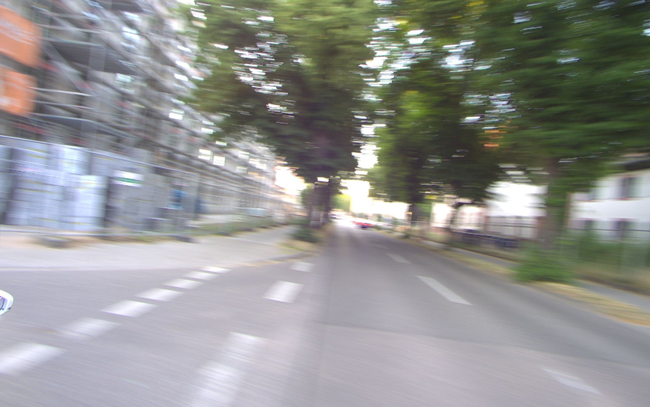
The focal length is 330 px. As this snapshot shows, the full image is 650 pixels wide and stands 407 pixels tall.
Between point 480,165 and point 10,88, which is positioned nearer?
point 10,88

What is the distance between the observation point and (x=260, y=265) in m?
8.75

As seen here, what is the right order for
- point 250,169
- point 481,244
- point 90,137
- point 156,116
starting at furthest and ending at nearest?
point 250,169 > point 481,244 > point 156,116 > point 90,137

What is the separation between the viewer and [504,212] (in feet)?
149

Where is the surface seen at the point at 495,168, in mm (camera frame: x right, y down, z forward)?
(9422, -2360, 18643)

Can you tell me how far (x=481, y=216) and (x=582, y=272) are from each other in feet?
108

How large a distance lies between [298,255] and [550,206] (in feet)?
27.7

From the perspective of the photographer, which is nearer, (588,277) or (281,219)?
(588,277)

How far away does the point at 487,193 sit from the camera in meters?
19.5

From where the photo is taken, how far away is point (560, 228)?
1080 cm

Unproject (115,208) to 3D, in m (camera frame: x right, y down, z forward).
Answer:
(-7.87, -0.16, 12.46)

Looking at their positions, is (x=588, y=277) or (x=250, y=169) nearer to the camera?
(x=588, y=277)

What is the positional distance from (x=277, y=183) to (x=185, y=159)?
42.5 metres

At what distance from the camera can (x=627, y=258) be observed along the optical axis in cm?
1476

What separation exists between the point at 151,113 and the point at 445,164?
19.7 meters

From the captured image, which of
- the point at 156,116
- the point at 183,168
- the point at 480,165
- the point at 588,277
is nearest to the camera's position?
the point at 588,277

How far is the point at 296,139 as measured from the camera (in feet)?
56.1

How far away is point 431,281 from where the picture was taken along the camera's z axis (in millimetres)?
9390

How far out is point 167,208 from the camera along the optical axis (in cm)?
1629

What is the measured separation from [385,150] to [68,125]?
2211 centimetres

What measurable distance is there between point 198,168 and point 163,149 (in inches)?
341

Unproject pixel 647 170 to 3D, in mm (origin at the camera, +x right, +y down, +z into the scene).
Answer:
(20636, -2610, 21464)

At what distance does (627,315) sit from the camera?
753 centimetres
